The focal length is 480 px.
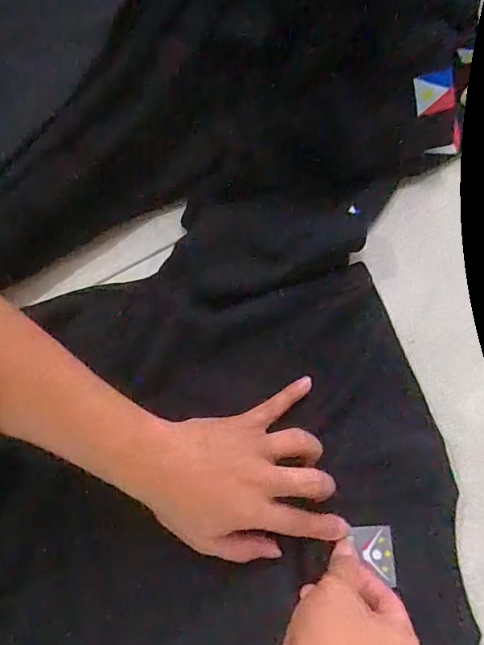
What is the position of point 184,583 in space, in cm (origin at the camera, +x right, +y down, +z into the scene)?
(-4.7, 21.5, 39.3)

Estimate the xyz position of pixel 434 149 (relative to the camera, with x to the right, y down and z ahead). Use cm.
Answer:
(16.9, -15.1, 41.7)

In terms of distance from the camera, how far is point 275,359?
15.88 inches

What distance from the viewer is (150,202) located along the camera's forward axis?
1.419 feet

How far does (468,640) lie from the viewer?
0.361 m

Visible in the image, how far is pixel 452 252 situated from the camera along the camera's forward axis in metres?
0.437

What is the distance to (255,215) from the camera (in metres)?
0.426

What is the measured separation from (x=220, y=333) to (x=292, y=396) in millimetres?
81

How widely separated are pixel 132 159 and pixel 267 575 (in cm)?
36.3

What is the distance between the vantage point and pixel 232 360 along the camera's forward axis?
404mm

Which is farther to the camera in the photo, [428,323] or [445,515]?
[428,323]

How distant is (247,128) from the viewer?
1.316ft

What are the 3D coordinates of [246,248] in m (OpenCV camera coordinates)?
(0.004, -0.065, 0.424)

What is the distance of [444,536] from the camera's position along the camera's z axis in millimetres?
375

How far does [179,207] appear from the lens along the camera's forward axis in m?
0.438

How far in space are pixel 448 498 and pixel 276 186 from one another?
0.295 metres

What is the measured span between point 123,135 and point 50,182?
0.236 ft

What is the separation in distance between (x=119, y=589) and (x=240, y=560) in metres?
0.105

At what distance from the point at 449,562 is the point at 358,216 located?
288 millimetres

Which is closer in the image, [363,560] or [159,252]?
[363,560]
